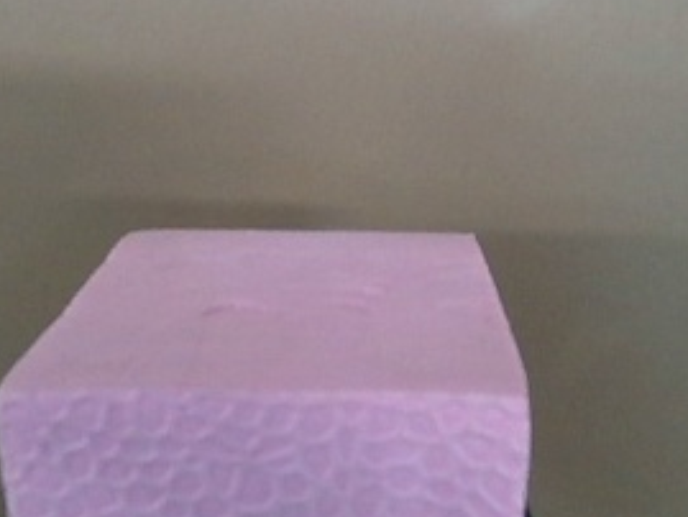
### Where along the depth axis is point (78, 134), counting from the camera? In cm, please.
25.0 cm

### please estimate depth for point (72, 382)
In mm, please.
116 mm

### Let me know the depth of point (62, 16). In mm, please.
237 mm

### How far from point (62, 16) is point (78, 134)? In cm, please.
3.0 cm

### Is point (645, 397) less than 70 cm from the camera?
yes

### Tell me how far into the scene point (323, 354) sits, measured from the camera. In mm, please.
124 mm

